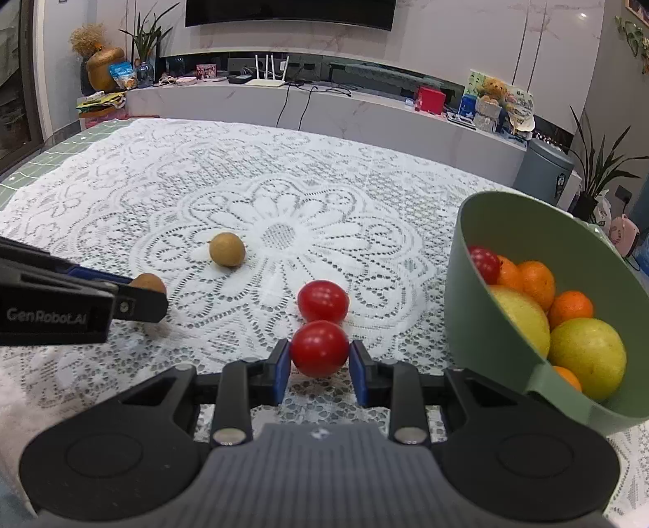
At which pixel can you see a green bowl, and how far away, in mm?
(462, 285), 141 mm

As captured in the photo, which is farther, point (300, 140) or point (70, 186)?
point (300, 140)

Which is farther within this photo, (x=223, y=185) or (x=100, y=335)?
(x=223, y=185)

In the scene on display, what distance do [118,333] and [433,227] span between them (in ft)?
0.978

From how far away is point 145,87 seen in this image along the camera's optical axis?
152.2cm

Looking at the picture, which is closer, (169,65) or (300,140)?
(300,140)

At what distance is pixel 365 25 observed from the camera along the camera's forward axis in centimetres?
119.6

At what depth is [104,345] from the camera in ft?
0.519

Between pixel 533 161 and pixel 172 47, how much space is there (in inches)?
87.75

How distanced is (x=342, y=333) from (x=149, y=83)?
2.168m

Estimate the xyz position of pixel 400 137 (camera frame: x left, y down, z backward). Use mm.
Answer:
(-369, -615, -1390)

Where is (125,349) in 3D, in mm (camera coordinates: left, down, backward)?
(125, 53, -160)

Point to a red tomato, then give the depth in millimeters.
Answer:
[319, 347], 136 millimeters

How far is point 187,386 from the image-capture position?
77mm

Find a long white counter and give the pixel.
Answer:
[326,108]

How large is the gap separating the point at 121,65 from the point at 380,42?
1.720 meters

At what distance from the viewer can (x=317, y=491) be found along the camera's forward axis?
0.126 ft

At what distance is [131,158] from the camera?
375 mm

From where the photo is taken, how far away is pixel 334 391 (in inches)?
6.42

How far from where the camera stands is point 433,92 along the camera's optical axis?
131.4 cm
